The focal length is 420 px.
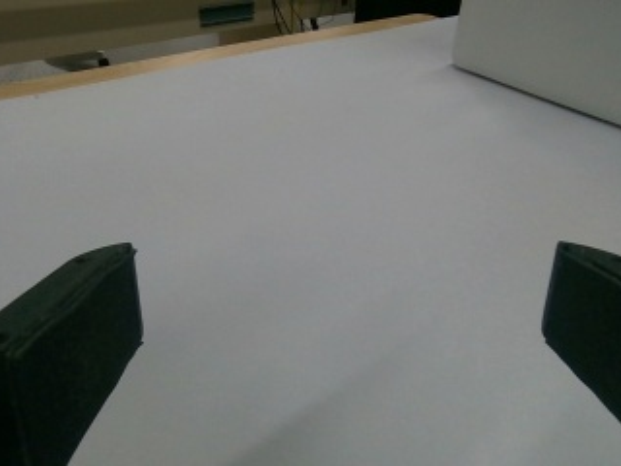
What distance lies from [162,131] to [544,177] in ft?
0.877

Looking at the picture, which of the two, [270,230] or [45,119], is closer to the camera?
[270,230]

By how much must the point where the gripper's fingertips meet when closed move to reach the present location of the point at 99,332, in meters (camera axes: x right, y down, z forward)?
(-0.044, 0.011, -0.039)

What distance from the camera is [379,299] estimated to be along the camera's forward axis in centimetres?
19.3

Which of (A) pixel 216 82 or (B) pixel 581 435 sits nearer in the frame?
(B) pixel 581 435

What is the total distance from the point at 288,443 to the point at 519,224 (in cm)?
18.0

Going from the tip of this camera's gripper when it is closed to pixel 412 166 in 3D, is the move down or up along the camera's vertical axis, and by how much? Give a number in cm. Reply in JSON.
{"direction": "up", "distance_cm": 5.3}

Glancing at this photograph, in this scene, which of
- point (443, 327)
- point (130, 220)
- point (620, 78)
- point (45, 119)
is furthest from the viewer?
point (620, 78)

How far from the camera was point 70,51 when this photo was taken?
1.236 metres

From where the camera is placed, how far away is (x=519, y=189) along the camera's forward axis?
0.271 meters

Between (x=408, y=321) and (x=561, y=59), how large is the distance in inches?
11.93

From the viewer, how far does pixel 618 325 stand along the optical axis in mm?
76

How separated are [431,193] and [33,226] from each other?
22.7 cm

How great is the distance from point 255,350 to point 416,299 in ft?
0.252

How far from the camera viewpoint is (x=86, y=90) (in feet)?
1.154

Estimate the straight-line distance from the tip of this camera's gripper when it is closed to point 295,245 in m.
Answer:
0.105

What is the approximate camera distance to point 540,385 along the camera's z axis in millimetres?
165

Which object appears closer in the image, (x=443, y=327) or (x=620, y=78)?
(x=443, y=327)

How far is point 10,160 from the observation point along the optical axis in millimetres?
263

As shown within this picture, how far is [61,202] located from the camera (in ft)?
0.765

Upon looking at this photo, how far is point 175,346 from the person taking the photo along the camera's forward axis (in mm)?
167

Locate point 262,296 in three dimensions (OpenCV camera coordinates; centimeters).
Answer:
(-2.2, 2.9, 19.0)

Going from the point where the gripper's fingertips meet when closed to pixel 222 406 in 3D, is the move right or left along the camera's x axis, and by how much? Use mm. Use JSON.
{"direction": "left", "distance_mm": 38}

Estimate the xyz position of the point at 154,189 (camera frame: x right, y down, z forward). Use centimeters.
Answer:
(-9.3, -2.6, 24.8)

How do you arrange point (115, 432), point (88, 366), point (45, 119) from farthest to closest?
point (45, 119), point (115, 432), point (88, 366)

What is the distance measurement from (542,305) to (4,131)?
35.4 cm

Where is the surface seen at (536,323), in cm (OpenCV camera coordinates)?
(10.0, 4.0, 18.8)
